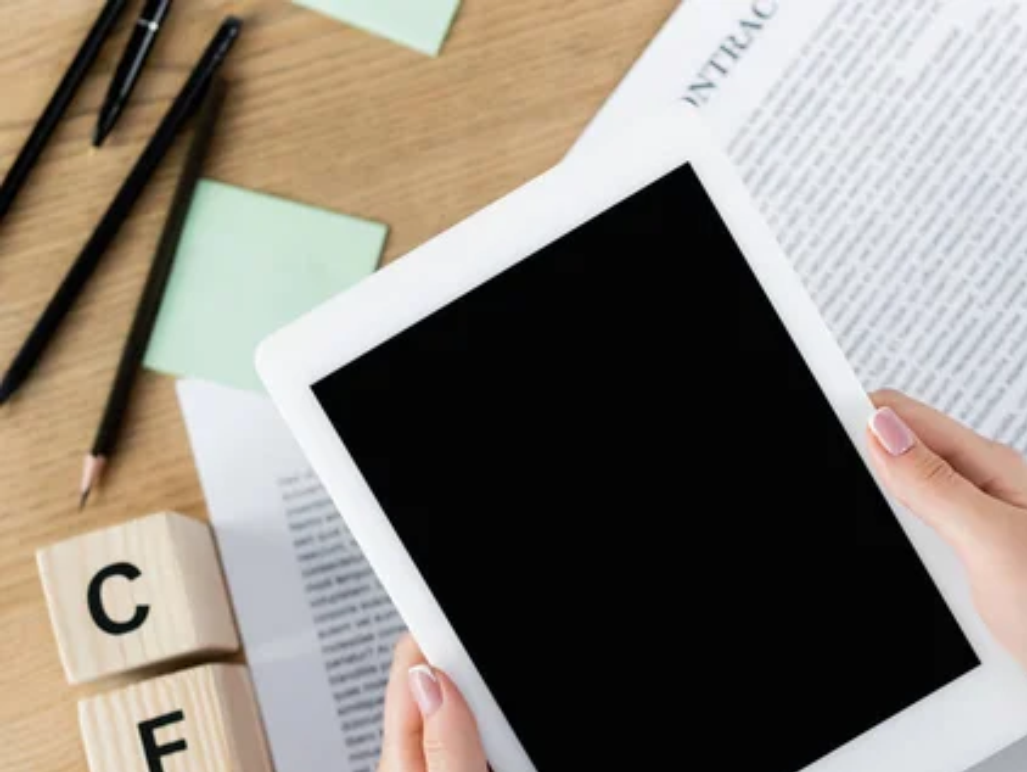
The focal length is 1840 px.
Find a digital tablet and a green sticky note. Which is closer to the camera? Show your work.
Digital tablet: at (646, 532), depth ≈ 62.3 cm
Green sticky note: at (251, 278), depth ≈ 71.4 cm
Comparison: 62.3 < 71.4
Closer to the camera: digital tablet
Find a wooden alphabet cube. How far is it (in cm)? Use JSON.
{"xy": [137, 595], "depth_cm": 67.8}
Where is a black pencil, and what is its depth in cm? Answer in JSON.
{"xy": [154, 293], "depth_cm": 70.7}
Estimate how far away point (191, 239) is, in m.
0.71
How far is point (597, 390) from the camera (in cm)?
62.1
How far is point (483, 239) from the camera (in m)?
0.61
